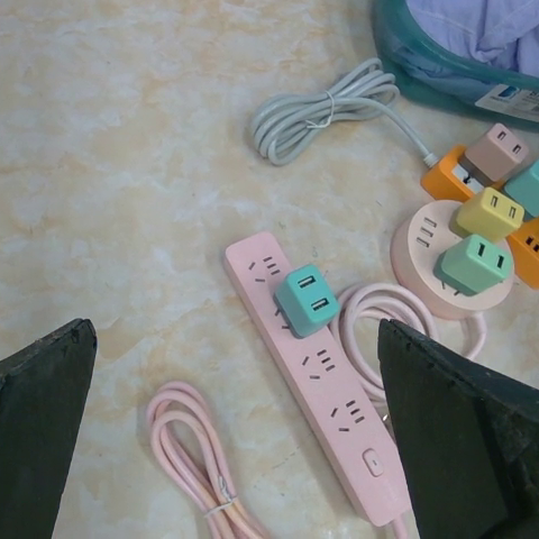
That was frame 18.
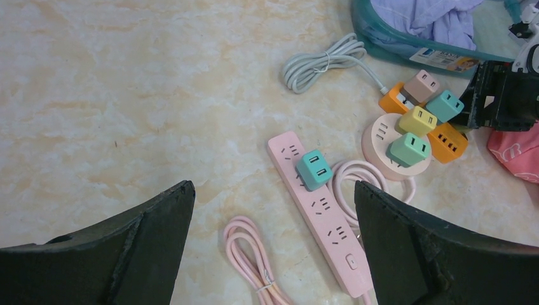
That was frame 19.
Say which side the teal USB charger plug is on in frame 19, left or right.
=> Right.
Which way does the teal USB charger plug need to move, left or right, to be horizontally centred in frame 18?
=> Left.
